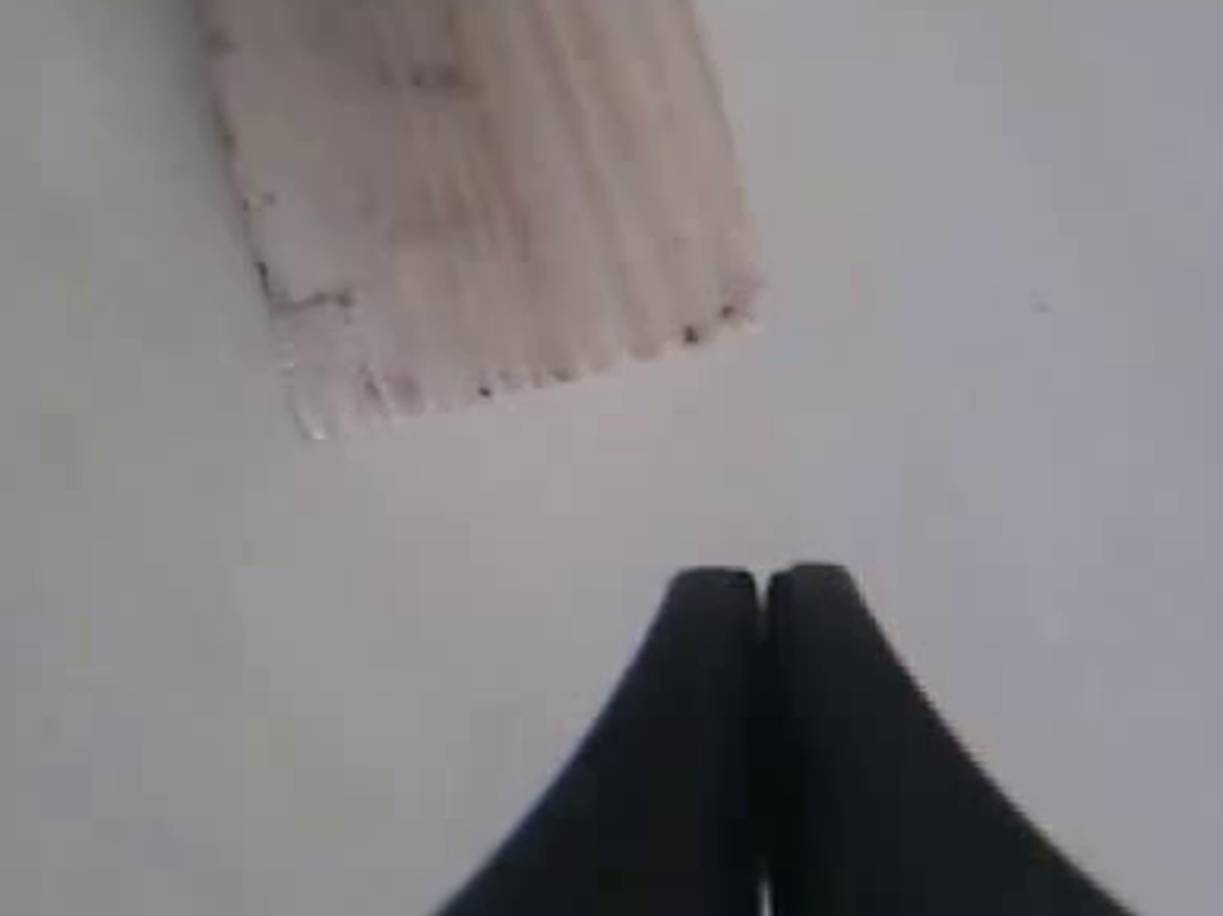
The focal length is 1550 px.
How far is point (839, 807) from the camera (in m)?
0.083
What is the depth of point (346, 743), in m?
0.195
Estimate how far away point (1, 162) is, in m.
0.192
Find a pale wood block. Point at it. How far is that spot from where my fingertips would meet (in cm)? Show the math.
Where the fingertips would meet: pixel (764, 691), depth ≈ 12.0 cm
Pale wood block: pixel (472, 99), depth ≈ 15.4 cm
Forward = object depth − fingertip depth = 15.4 − 12.0 = 3.4 cm
Right of the fingertips ≈ -2.8 cm
Down from the fingertips ≈ -4.9 cm
Straight-line distance = √(forward² + right² + down²) = √(3.4² + (-2.8)² + (-4.9)²) = 6.6 cm
